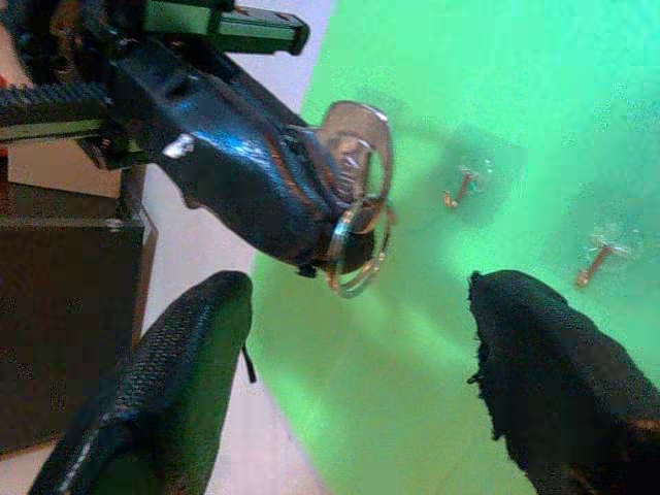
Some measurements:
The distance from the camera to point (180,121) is 91 millimetres.
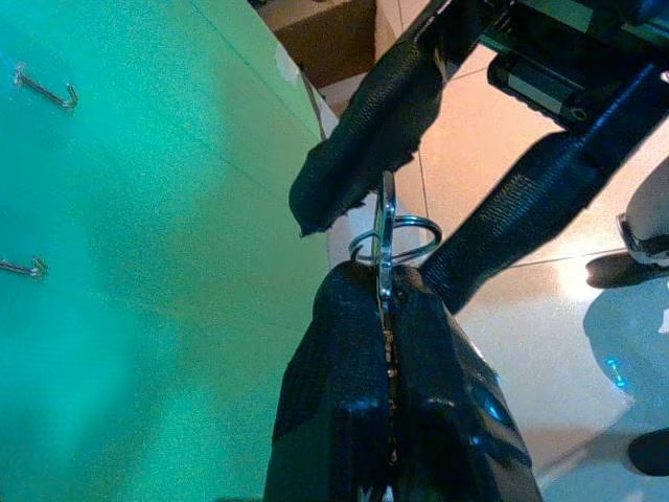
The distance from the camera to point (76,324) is 205 millimetres.
